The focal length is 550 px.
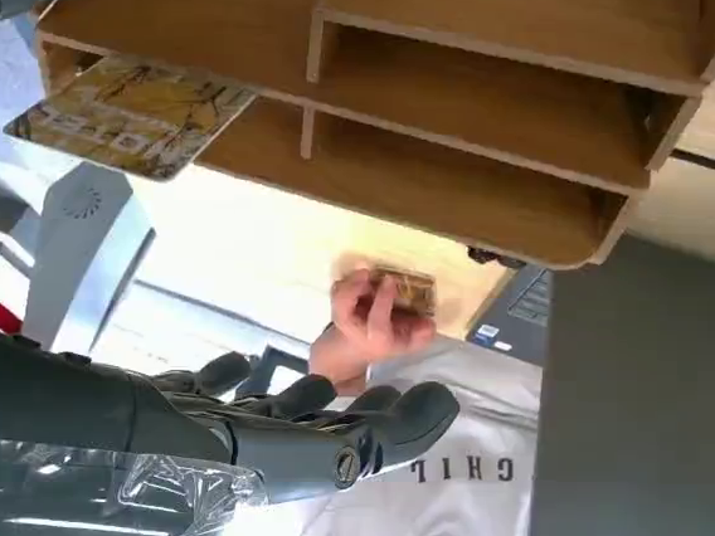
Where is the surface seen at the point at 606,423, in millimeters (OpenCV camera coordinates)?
(120, 76, 278)

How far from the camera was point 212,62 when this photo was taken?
0.549 ft

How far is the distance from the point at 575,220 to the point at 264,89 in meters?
0.106

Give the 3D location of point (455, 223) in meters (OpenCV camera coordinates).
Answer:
(0.030, -0.014, 0.177)

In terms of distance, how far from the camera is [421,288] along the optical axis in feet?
1.758

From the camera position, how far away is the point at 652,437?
27.7cm

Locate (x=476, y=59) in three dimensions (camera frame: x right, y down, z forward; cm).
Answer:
(3.7, -6.5, 17.4)

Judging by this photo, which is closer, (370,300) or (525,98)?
(525,98)

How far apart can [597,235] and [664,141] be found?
0.036 meters

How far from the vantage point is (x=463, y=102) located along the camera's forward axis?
0.165m

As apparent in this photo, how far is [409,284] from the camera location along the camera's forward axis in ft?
1.753

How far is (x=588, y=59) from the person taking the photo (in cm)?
14.0

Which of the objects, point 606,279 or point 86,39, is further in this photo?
point 606,279

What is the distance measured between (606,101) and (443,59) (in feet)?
0.163

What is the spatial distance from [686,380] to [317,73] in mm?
258

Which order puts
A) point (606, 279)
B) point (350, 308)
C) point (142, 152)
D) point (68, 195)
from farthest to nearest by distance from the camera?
point (68, 195), point (350, 308), point (606, 279), point (142, 152)

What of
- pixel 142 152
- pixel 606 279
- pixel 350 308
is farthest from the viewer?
pixel 350 308

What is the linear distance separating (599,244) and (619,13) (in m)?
0.065

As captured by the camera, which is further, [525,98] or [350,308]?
[350,308]

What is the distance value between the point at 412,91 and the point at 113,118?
3.46 inches

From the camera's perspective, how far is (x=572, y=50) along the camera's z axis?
14.1 centimetres

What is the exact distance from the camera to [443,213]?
7.03 inches

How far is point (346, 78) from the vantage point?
166mm
